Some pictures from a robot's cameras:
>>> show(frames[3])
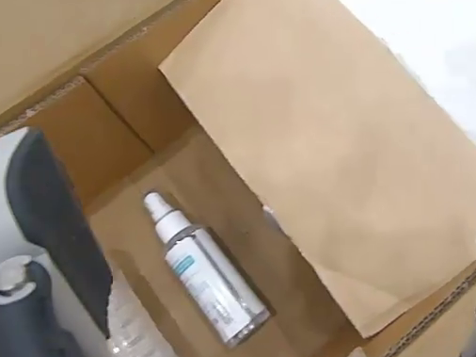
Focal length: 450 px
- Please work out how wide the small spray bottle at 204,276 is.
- Just about 4.0 centimetres.
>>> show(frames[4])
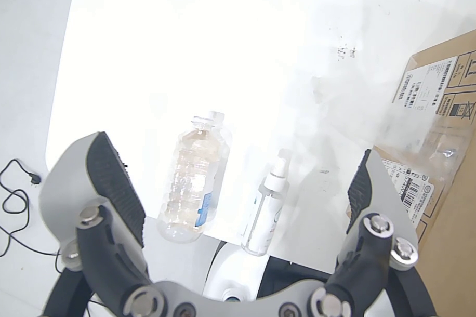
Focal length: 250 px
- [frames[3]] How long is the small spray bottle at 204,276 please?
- 14.4 centimetres, roughly.
